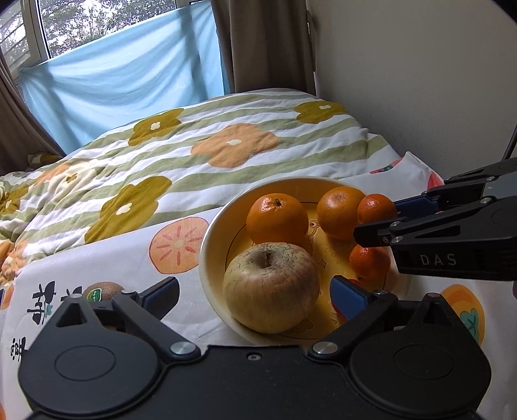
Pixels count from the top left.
Could you tell me the width of the wrinkled brown apple at (x=271, y=282), in cm?
Answer:
6.9 centimetres
Could you estimate how far the bowl at (x=226, y=238) is from the camera, in cm?
Answer:
25.1 centimetres
How far into the scene is the wrinkled brown apple at (x=271, y=282), counting from the camera, in cm?
Answer:
15.3 centimetres
